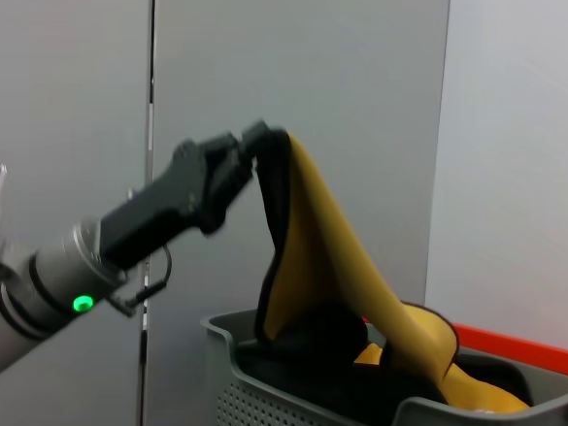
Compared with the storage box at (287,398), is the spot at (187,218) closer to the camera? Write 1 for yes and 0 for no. 1
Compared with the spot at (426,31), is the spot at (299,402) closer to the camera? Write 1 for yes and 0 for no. 1
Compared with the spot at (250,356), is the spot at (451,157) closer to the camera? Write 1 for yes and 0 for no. 0
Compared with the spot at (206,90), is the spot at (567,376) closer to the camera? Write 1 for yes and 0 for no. 1
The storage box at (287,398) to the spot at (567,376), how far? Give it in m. 0.280
